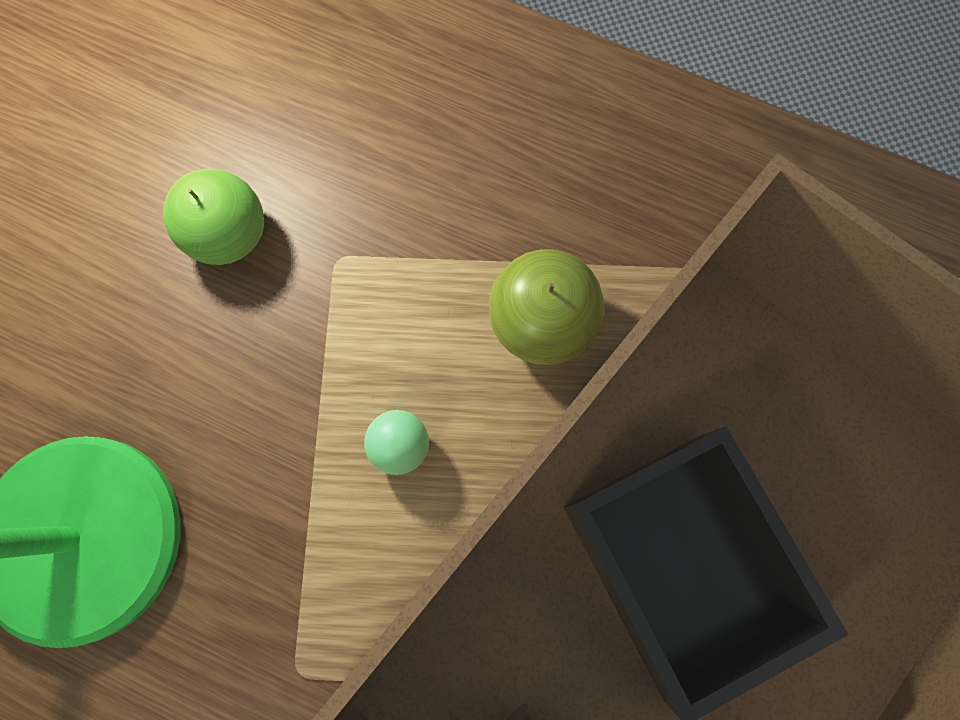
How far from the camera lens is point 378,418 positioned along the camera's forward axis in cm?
40.8

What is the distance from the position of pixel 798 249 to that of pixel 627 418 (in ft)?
0.468

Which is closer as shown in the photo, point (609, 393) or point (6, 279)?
point (609, 393)

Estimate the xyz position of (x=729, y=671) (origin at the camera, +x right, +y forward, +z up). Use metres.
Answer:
(0.138, 0.370, -0.172)

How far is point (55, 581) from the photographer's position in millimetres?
404

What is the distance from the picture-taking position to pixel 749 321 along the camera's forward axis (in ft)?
1.466

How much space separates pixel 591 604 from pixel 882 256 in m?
0.254

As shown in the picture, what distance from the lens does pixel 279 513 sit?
42.8 cm

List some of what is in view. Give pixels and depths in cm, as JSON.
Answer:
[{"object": "tray", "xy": [704, 574], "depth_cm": 40.9}]

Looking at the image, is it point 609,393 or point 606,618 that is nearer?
point 606,618

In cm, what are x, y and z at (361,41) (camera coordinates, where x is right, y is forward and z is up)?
(-8.9, 50.4, 24.0)

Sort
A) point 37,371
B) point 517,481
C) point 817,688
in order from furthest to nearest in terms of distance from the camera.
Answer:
point 37,371 > point 817,688 > point 517,481

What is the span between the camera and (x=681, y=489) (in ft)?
1.379

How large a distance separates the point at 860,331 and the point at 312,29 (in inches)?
17.28

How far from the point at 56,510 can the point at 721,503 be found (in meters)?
0.412

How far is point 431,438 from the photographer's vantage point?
0.436 m

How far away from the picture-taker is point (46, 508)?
16.27 inches

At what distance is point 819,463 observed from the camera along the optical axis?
0.426 metres
